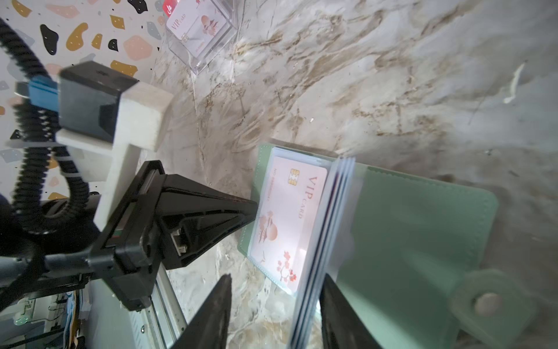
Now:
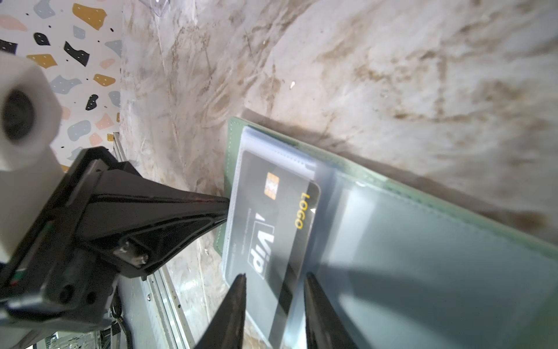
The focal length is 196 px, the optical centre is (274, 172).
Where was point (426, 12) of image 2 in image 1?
[388, 84]
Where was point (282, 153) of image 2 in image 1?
[309, 158]
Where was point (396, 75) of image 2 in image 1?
[375, 113]
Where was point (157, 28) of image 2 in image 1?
[192, 82]
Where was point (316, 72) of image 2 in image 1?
[328, 113]
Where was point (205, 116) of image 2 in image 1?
[236, 144]
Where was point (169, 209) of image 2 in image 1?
[218, 203]
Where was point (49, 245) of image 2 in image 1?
[137, 217]
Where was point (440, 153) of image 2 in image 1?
[403, 151]
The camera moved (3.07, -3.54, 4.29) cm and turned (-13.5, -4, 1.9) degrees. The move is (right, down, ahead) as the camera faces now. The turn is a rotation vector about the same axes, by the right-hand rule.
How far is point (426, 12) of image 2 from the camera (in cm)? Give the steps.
In image 1: (388, 84)
Lens distortion: small, but non-square pixels can throw off triangulation
Depth ≈ 6.5 cm
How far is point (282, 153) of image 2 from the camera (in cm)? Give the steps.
In image 1: (309, 158)
Lens distortion: small
Corrected for the turn = (309, 158) rotated by (13.5, 4, -1.9) degrees = (324, 108)
Disparity in y = 108 − 153 = -45 px
Pixels from centre = 108 − 172 = -64 px
Depth = (focal length × move down − pixels from centre × move ahead) ÷ disparity = (196 × (-3.54) − (-64) × 4.29) ÷ (-45) = (-693.84 − (-274.56)) ÷ (-45) = -419.28 ÷ (-45) = 9.3 cm
